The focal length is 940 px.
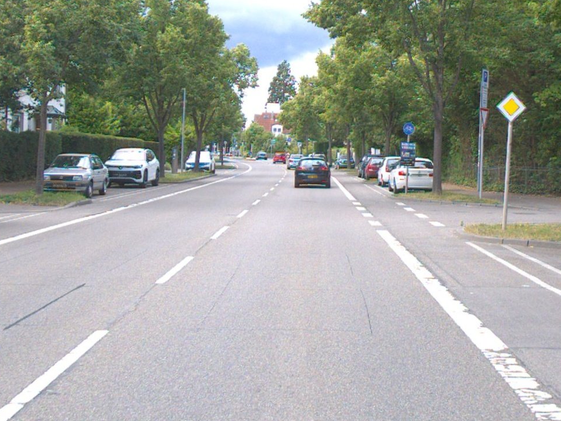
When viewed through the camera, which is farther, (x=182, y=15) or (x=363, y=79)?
(x=363, y=79)

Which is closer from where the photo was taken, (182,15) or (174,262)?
(174,262)

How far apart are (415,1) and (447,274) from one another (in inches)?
730

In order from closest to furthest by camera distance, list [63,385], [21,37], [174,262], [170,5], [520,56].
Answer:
[63,385] → [174,262] → [21,37] → [520,56] → [170,5]

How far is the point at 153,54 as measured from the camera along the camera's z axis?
4728 cm

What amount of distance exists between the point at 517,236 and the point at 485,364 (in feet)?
34.4

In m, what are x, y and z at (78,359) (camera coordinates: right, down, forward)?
(-1.52, 1.06, 7.24)

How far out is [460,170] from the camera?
4748 cm

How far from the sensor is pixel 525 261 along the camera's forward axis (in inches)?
545

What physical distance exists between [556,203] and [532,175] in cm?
594

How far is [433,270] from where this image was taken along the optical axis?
42.0 ft

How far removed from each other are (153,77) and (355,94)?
454 inches

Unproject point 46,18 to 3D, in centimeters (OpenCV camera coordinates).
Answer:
(-646, -506, 2610)

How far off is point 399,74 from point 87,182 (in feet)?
85.2

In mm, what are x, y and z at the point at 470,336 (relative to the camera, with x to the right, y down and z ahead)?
(1640, 1035, 8089)

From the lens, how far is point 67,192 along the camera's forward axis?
31016 millimetres

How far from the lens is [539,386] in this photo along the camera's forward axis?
646 cm

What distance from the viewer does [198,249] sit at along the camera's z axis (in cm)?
1549

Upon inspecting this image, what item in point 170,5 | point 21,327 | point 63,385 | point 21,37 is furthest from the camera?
point 170,5

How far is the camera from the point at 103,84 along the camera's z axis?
135 ft

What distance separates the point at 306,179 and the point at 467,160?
27.0 ft

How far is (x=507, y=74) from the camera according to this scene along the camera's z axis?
38.9m

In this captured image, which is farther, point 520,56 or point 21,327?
point 520,56
